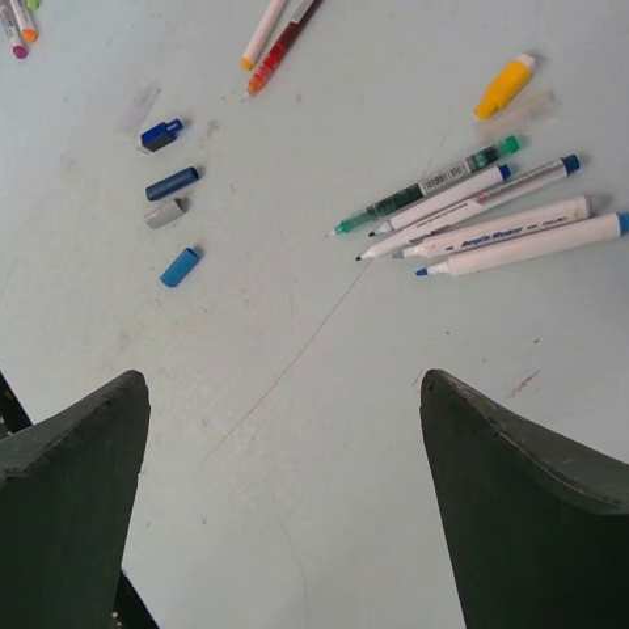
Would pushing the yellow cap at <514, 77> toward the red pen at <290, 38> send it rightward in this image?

No.

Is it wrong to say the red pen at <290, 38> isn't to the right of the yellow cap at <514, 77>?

No.

